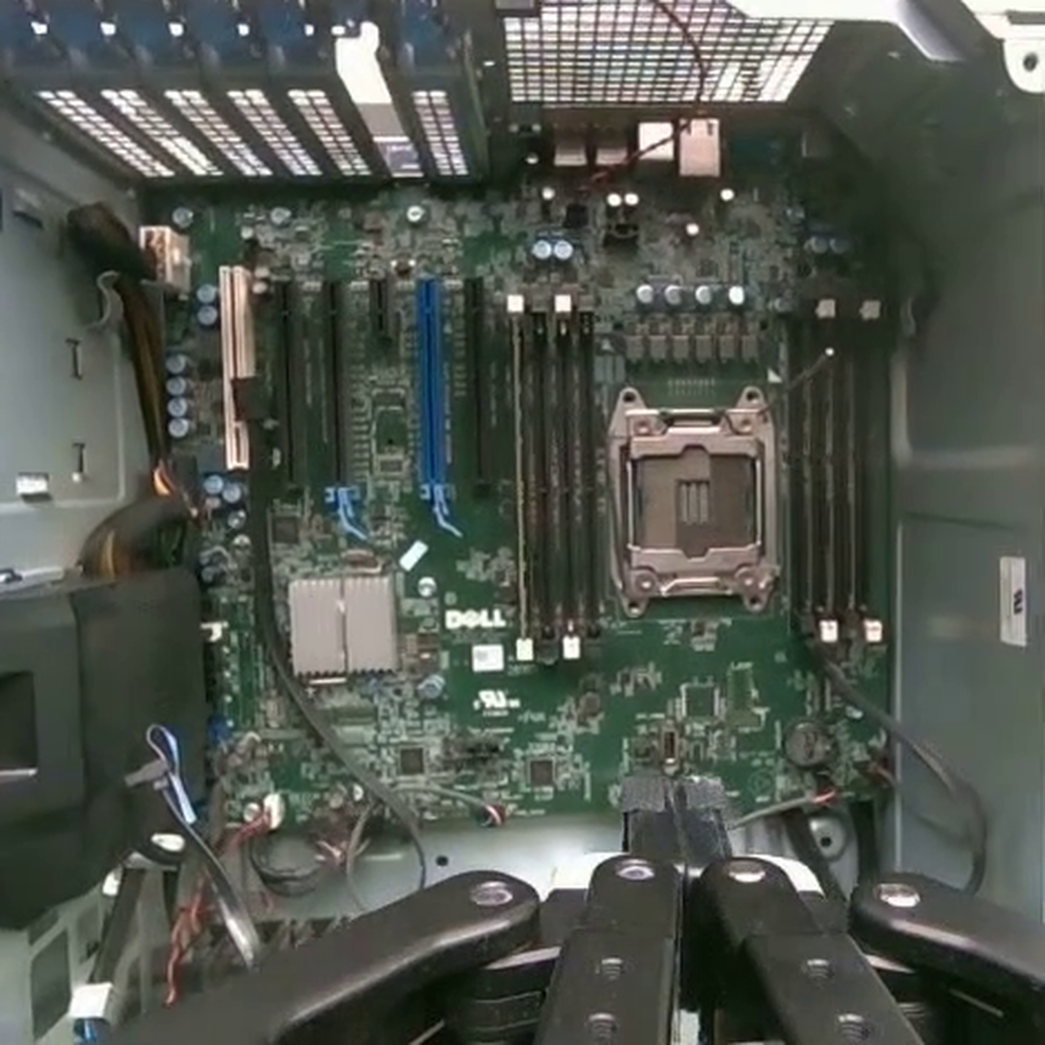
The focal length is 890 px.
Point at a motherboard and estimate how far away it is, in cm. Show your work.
Location: (578, 453)
Edge pixels: (207, 522), (887, 464)
Size in pixels = sqrt((887 - 207)**2 + (522 - 464)**2) = 682 px
Actual size ~ 30.5 cm
Distance from the camera = focal length * actual size / size in pixels = 890 * 30.5 / 682 = 39.8 cm
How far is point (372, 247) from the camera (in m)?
0.384
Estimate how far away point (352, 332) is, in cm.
38.4
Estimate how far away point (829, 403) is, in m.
0.399
